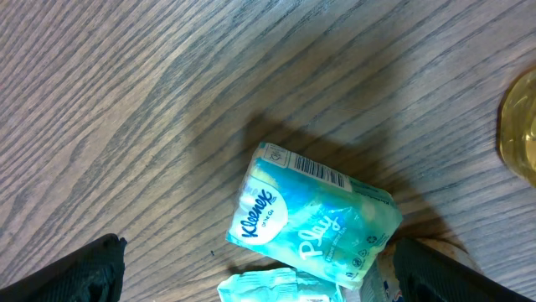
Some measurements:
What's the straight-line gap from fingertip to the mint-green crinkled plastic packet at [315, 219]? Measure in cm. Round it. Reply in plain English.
The separation between the fingertips and the mint-green crinkled plastic packet at [315, 219] measures 4 centimeters.
